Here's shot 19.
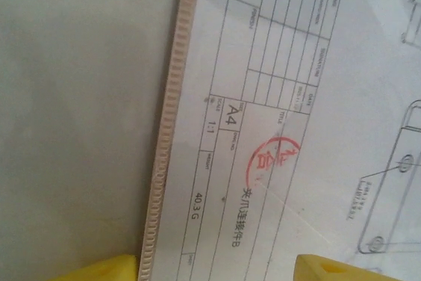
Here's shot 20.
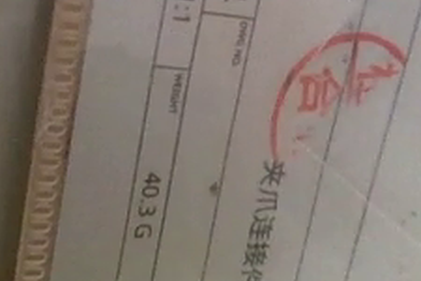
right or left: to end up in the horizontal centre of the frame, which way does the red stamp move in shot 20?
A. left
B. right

A.

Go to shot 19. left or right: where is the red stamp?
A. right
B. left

A.

